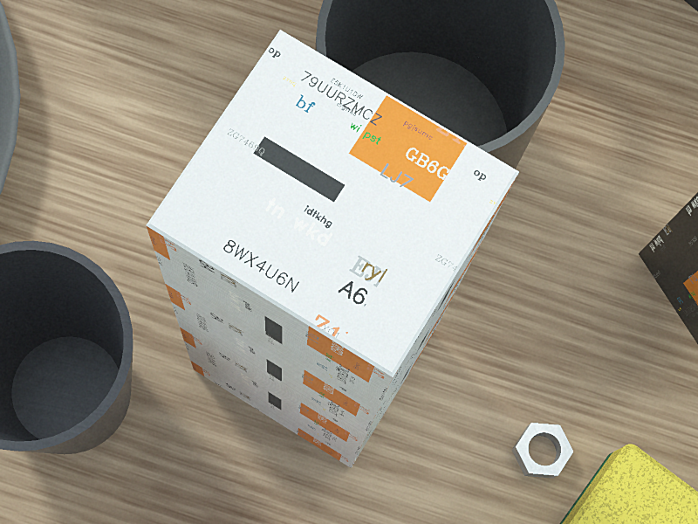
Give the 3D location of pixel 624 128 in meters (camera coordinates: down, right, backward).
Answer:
(-0.055, 0.114, -0.585)

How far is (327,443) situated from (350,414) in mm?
90

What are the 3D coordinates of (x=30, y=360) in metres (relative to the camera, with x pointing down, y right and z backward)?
(0.038, -0.123, -0.545)

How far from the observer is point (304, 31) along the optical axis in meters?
0.588

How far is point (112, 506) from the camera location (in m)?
0.537

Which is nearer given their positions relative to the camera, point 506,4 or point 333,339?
point 333,339

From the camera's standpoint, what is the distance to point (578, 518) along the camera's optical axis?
51.6 centimetres

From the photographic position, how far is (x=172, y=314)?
55.6 cm

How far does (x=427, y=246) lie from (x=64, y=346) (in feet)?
0.772

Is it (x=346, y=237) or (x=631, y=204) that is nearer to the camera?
(x=346, y=237)

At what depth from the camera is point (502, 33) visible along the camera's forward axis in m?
0.533

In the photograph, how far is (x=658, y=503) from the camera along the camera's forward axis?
0.519 m

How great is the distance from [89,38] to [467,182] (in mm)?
273

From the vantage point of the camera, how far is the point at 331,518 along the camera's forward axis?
1.770 ft

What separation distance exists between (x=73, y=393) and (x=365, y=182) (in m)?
0.227

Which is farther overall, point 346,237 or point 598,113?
point 598,113

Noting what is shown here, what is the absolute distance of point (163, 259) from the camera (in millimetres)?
380
